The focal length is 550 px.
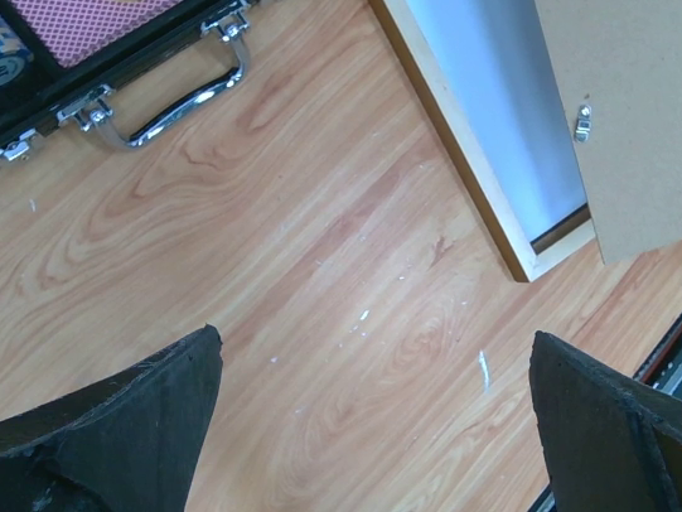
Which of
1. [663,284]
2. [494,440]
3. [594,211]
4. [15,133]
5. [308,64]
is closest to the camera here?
[15,133]

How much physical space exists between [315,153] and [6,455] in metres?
0.329

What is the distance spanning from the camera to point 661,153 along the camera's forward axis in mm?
330

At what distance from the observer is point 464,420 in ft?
1.335

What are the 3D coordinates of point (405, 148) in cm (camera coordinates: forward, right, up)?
(39.7, 4.7, 7.8)

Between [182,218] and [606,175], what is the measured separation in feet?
0.894

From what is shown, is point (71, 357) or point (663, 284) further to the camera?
point (663, 284)

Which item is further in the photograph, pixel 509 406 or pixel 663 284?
pixel 663 284

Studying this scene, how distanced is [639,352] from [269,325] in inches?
12.47

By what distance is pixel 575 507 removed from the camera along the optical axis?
0.360 ft

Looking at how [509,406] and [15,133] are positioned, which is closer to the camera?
[15,133]

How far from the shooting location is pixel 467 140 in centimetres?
39.2

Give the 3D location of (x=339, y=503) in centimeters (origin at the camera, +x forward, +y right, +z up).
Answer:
(38.3, -0.1, -17.7)

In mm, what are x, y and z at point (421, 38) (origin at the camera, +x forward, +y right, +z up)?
(383, 57, 152)

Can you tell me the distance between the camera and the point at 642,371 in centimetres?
45.3

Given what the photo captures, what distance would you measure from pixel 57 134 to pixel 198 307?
13.4cm

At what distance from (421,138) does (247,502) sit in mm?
284

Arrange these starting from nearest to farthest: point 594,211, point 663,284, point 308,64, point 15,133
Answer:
point 15,133
point 594,211
point 308,64
point 663,284

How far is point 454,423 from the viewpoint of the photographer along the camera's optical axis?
405mm

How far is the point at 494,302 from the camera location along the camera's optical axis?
415mm

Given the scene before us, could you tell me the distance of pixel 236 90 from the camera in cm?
36.9

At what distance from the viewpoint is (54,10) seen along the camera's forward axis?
1.056 feet

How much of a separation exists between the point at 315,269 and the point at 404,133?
0.118m
